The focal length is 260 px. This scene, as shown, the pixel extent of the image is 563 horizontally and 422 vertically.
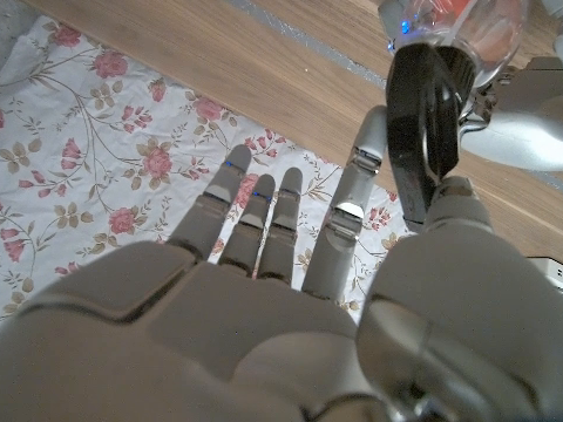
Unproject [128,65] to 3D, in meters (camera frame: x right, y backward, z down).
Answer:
(-0.318, -0.580, -0.282)

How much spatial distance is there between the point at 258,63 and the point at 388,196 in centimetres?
41.0

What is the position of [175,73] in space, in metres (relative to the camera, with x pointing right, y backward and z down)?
(-0.212, -0.553, -0.257)

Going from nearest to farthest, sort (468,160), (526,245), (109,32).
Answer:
(468,160), (109,32), (526,245)

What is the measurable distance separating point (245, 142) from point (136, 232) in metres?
0.282

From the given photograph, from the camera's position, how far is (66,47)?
22.02 inches

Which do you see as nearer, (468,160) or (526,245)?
(468,160)

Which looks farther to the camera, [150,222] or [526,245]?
[526,245]

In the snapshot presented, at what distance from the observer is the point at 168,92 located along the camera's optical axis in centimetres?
59.1

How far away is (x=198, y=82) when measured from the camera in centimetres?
54.9

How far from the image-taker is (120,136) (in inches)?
22.09

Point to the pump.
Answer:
(424,117)

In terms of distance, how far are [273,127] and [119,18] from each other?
31.1 centimetres

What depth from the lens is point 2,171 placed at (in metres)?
0.511

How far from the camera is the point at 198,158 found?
0.580 m

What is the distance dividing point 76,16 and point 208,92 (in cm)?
25.0

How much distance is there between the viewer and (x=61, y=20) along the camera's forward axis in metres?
0.550

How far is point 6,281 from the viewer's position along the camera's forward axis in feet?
1.619
